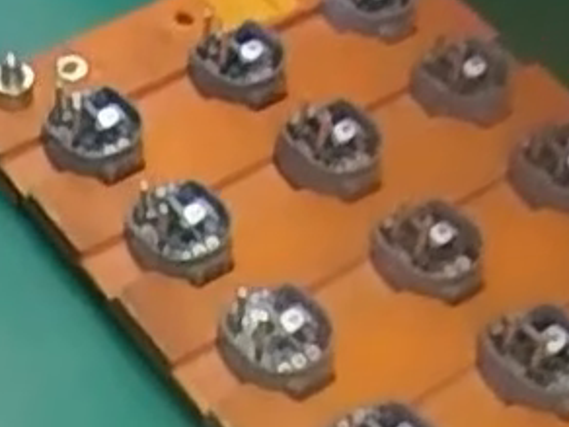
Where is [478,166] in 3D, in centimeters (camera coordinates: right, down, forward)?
(5.2, -1.3, 36.7)

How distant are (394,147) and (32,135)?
9.9 cm

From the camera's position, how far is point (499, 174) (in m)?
0.367

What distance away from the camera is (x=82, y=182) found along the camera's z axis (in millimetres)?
344

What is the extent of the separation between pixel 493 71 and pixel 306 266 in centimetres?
9.0

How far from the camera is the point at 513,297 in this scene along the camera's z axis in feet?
1.111

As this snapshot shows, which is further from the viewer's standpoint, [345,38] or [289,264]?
[345,38]

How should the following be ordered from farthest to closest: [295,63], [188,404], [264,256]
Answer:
[295,63], [264,256], [188,404]

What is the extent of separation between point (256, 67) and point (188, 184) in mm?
52

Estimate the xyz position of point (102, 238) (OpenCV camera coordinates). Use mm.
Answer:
(-47, 6, 335)

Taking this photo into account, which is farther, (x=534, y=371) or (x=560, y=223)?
(x=560, y=223)

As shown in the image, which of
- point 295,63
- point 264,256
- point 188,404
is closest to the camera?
point 188,404

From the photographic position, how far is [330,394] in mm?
313

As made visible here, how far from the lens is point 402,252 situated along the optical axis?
33.9 centimetres

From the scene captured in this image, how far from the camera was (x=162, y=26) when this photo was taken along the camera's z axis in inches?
15.20

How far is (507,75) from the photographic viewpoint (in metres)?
0.388

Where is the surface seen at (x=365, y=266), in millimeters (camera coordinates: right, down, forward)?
(20, 14, 340)

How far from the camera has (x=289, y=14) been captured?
0.397 metres

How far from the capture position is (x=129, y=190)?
1.123 feet

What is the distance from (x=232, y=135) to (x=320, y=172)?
2.6cm

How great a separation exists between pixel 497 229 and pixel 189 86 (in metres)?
0.095

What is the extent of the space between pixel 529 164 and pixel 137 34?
4.60 inches

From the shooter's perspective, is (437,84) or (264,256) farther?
(437,84)
